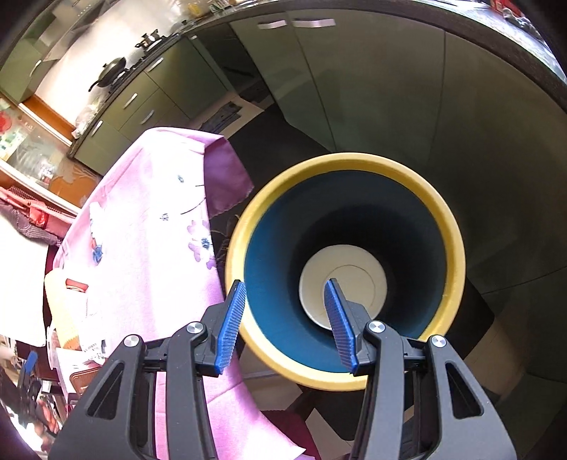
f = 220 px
Operator: Assess if the point at (288, 113) is at a larger distance from the camera than the point at (210, 295).
Robot: Yes.
Operator: What is the distance between the camera and the point at (132, 326)? Answer in a sentence.
Robot: From the viewpoint of this photo, the point at (132, 326) is 0.196 metres away.
Operator: Depth to the point at (134, 241), please. Answer in a sentence.
Robot: In camera coordinates, the point at (134, 241) has a depth of 0.241 metres.
